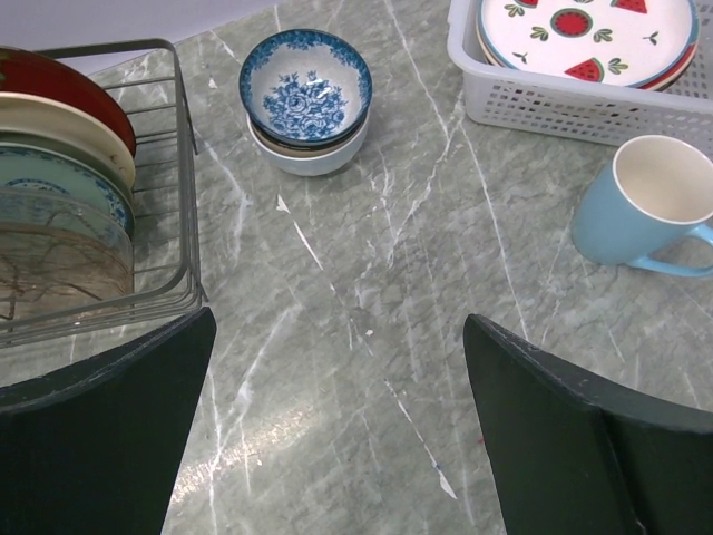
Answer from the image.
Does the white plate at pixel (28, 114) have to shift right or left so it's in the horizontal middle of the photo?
Right
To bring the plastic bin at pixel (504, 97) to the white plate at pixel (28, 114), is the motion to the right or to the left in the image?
Left
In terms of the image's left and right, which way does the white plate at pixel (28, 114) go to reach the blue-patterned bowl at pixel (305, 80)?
Right
